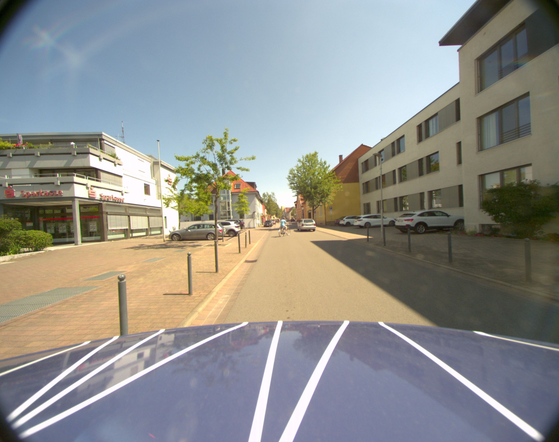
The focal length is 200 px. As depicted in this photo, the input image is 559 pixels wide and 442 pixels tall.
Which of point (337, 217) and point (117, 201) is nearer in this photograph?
point (117, 201)

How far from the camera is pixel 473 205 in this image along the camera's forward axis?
37.9ft

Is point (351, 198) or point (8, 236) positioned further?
point (351, 198)

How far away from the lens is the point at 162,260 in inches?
353

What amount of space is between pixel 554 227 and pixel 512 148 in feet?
13.1

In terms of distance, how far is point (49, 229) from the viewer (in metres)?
16.2

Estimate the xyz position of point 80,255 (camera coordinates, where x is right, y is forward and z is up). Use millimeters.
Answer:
(-10962, 10764, -1790)

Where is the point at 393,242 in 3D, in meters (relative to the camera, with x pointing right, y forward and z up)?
(6.37, 11.05, -1.08)

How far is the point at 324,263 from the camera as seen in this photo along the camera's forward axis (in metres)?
7.05

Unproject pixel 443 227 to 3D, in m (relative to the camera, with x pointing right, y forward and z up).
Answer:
(10.81, 13.01, -0.27)

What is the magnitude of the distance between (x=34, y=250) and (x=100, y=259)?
595cm

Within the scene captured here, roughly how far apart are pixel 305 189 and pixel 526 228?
21794 mm

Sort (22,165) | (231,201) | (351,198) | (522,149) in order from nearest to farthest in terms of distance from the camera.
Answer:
(522,149) < (22,165) < (351,198) < (231,201)

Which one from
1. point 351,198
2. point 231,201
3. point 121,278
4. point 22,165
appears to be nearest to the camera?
point 121,278

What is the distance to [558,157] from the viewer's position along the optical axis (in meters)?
7.99

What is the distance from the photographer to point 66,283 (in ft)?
18.8

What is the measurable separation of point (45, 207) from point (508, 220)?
29.8 metres

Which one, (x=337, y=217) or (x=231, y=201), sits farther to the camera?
(x=231, y=201)

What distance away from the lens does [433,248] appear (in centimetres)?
870

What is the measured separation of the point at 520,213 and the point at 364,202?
2395cm

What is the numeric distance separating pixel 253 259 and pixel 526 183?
11856 millimetres

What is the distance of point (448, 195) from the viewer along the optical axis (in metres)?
16.2

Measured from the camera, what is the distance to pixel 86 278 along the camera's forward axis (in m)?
6.17
